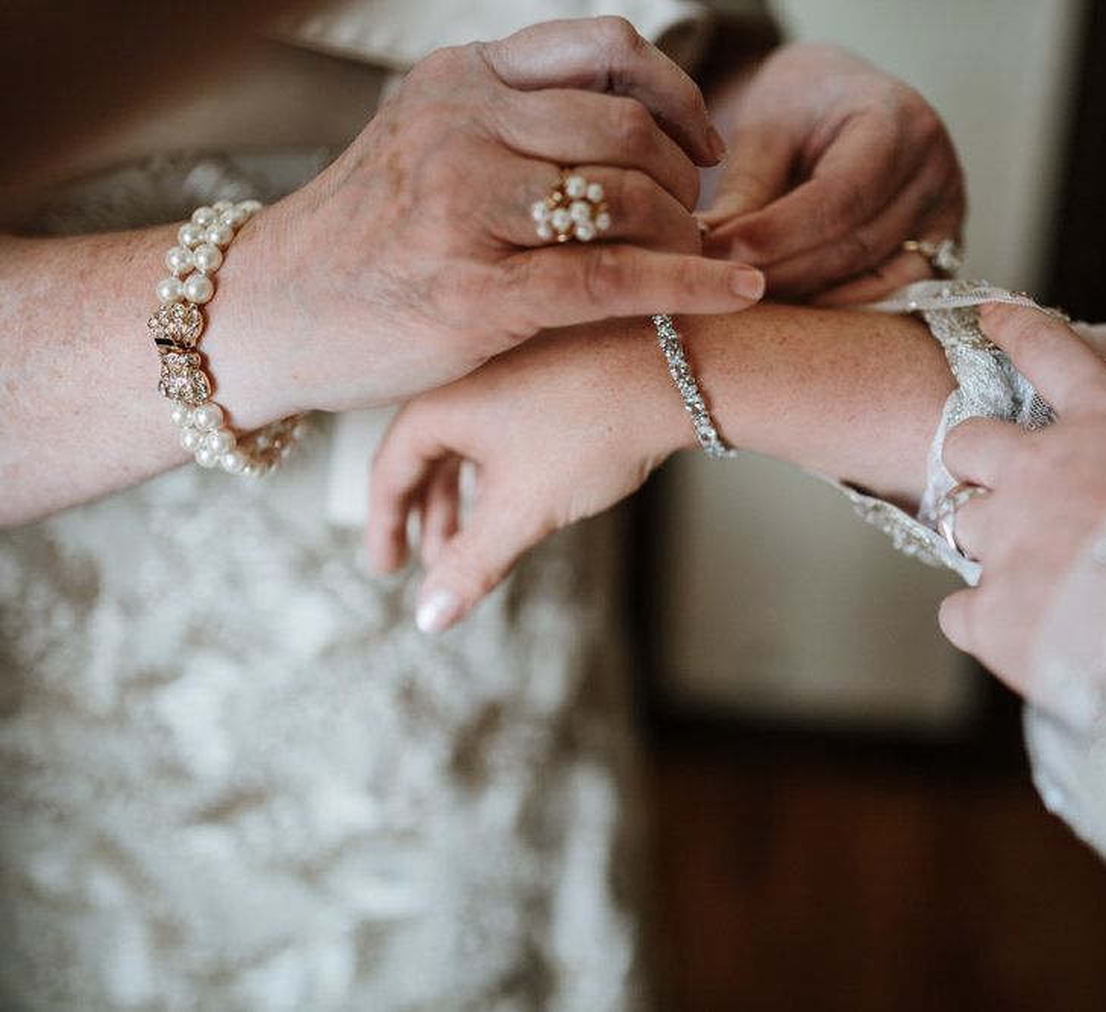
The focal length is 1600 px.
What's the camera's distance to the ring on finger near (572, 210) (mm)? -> About 387 mm from the camera.
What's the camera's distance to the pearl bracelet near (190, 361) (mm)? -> About 433 mm from the camera.
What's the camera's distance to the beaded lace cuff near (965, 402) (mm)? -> About 446 mm from the camera.
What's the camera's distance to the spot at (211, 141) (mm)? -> About 511 mm from the camera.
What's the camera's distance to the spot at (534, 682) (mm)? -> About 651 mm from the camera.
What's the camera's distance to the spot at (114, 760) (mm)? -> About 584 mm from the camera.
